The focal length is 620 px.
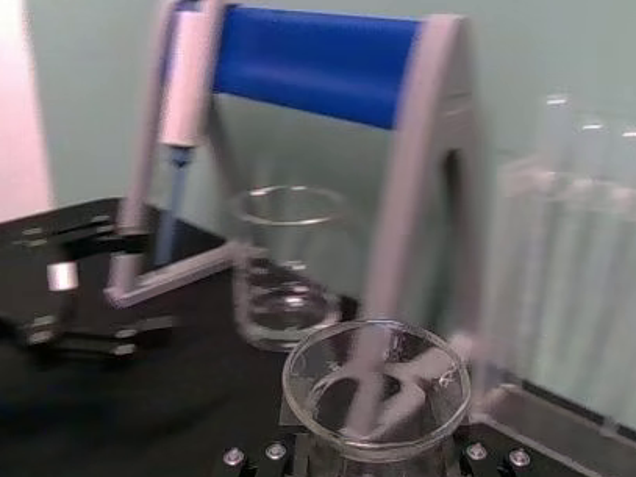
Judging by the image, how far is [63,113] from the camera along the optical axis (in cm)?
95.7

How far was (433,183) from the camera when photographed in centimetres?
37.6

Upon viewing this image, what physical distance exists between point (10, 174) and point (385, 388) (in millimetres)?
1014

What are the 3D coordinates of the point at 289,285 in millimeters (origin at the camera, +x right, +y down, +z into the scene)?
(-22, 37, 497)

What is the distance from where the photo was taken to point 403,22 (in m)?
0.37

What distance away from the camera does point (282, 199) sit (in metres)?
0.54

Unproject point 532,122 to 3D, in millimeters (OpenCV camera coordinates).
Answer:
(150, -81, 421)

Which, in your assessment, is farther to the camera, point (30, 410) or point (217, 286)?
point (217, 286)

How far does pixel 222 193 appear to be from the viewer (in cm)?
64.5

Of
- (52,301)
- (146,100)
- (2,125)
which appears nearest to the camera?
(52,301)

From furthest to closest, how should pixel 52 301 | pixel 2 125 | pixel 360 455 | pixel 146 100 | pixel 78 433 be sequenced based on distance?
pixel 2 125
pixel 146 100
pixel 78 433
pixel 52 301
pixel 360 455

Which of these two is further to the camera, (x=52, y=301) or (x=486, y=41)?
(x=486, y=41)

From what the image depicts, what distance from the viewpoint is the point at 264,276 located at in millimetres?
491

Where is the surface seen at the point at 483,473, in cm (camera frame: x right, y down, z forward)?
(3.7, 5.2, 13.7)

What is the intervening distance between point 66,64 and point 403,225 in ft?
2.37

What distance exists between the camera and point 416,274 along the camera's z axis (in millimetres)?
540

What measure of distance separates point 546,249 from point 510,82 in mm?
121

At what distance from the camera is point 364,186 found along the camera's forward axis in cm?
56.2

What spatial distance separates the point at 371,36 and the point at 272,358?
26.3cm

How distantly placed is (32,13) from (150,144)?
566 mm

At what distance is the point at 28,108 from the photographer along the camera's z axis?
1010 mm

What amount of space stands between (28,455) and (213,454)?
0.12m

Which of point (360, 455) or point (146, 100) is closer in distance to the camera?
point (360, 455)
